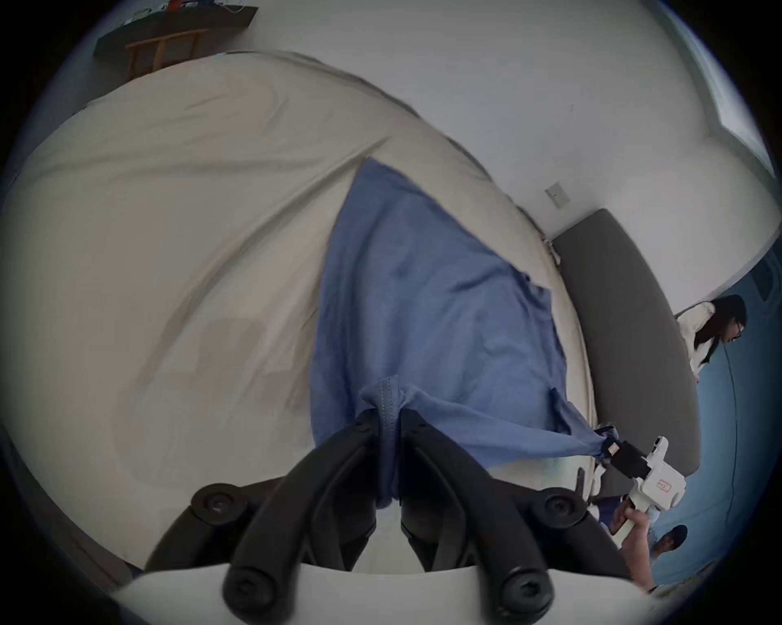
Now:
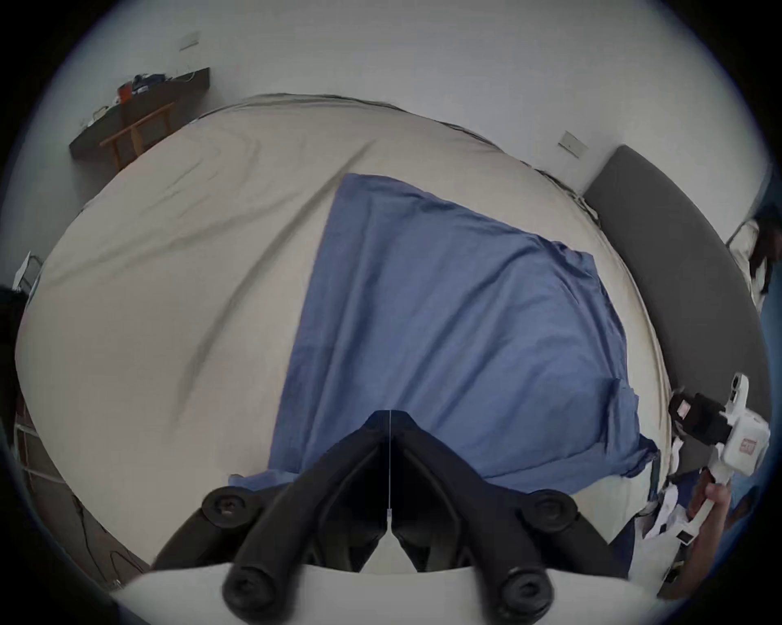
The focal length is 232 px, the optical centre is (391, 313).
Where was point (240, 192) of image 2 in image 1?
[263, 140]
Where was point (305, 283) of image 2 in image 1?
[320, 247]
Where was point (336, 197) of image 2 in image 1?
[356, 176]
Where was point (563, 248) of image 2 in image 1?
[528, 280]
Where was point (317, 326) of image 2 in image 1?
[328, 291]
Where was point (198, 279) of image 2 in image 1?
[208, 212]
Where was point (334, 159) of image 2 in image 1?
[355, 140]
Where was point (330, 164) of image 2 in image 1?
[350, 144]
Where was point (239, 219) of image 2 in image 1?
[260, 166]
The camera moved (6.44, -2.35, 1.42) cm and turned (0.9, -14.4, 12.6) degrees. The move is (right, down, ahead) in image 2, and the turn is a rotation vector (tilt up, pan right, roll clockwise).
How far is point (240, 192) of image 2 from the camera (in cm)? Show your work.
Match in image 1: (263, 140)
Lens distortion: too large to triangulate
Estimated depth ≈ 28.9 cm
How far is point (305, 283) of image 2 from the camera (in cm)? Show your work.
Match in image 1: (320, 247)
Lens distortion: small
Without the rotation = (320, 247) rotated by (-0.9, 14.4, -12.6) degrees = (369, 264)
Shift in x = 369 − 305 = 64 px
Pixels from centre = 369 − 391 = -22 px
Depth = (focal length × move right − pixels from centre × move ahead) / shift = (232 × 6.44 − (-22) × 1.42) / 64 = (1494.08 − (-31.24)) / 64 = 1525.32 / 64 = 23.8 cm
